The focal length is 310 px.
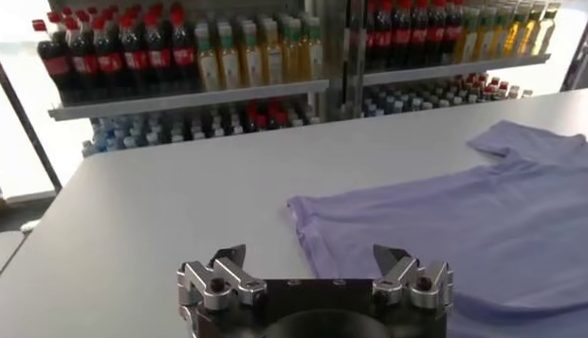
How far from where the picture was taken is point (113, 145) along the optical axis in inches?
42.39

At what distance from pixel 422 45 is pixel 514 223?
973 millimetres

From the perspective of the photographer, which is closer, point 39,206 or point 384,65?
point 384,65

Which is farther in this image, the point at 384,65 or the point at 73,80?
the point at 384,65

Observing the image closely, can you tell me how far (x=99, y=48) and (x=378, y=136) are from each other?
0.833m

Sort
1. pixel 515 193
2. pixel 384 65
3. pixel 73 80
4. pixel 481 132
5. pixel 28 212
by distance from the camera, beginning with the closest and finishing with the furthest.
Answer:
pixel 515 193 → pixel 481 132 → pixel 73 80 → pixel 384 65 → pixel 28 212

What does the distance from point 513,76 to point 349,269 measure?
168.2cm

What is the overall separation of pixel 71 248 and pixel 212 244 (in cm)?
15.9

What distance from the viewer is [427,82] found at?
1472 mm

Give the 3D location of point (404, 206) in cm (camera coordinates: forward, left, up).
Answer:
(39.1, -13.8, -4.7)

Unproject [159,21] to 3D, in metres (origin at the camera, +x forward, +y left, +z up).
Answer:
(0.959, 0.412, 0.453)

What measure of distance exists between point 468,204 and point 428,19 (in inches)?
37.86

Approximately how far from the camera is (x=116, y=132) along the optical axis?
112.7 centimetres

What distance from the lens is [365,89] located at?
137.5 cm

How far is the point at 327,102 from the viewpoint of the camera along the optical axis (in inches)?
45.90

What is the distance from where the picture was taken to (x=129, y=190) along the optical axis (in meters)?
0.434

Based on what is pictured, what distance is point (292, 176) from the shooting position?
1.491ft

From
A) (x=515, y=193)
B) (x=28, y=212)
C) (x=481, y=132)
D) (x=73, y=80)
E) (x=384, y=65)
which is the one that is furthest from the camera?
(x=28, y=212)

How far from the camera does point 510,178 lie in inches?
17.05

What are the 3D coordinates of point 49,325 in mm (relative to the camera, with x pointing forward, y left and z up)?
(266, 213, -136)

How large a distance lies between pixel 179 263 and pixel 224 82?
2.691 ft

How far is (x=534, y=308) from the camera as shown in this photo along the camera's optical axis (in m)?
0.258

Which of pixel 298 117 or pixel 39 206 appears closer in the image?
pixel 298 117
